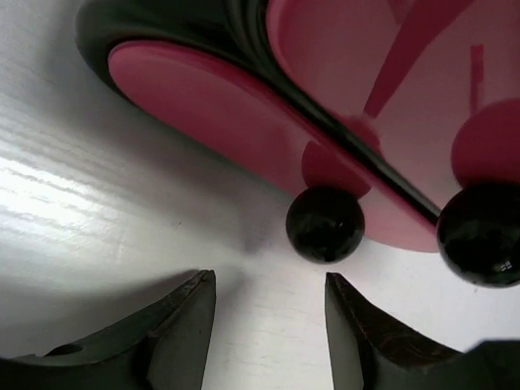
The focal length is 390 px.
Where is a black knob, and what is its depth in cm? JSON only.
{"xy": [494, 227], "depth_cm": 9.9}
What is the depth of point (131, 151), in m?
0.13
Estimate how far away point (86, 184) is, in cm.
11.7
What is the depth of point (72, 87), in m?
0.11
